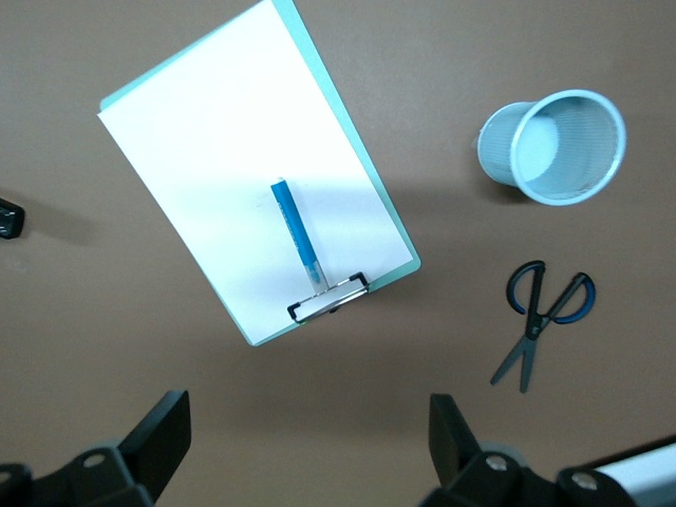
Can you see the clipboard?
Yes
